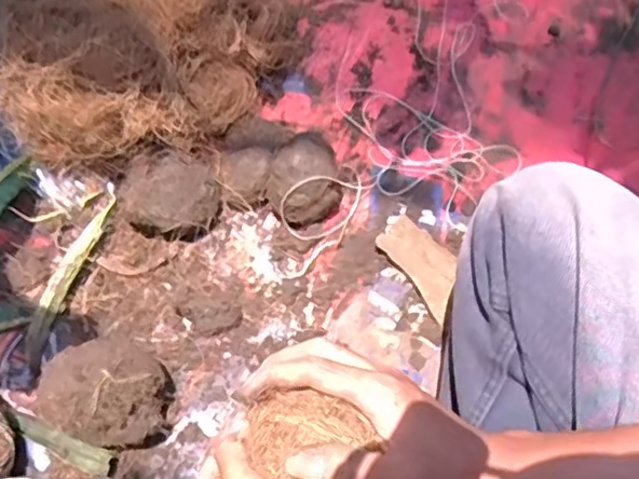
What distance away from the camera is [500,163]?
705 mm

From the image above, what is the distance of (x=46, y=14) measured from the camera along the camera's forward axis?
1.850ft

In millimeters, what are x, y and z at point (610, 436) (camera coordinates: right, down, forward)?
(155, 105, 350)

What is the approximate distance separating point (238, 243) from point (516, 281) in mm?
306

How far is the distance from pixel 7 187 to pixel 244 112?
24.5cm

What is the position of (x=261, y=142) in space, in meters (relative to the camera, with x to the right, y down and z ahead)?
(-0.058, -0.097, 0.657)

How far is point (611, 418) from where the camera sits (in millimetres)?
386

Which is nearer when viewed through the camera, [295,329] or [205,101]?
[295,329]

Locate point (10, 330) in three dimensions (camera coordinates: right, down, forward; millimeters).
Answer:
(-280, 82, 593)

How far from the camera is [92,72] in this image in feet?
1.88

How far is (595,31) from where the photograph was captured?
0.76 m

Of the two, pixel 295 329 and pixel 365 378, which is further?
pixel 295 329

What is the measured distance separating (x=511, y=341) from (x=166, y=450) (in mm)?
301

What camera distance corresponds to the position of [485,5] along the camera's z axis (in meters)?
0.81

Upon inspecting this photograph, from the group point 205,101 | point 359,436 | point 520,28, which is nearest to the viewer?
point 359,436

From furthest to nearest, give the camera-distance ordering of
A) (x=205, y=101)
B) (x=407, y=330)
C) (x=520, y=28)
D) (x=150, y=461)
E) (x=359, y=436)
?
(x=520, y=28) → (x=205, y=101) → (x=407, y=330) → (x=150, y=461) → (x=359, y=436)

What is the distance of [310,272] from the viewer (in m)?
0.64

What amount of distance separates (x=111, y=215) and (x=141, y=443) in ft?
0.77

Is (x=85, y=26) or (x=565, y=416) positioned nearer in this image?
(x=565, y=416)

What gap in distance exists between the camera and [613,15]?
2.536 feet

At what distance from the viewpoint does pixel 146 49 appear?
585 millimetres

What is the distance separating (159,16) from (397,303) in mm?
348

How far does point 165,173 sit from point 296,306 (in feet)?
0.59
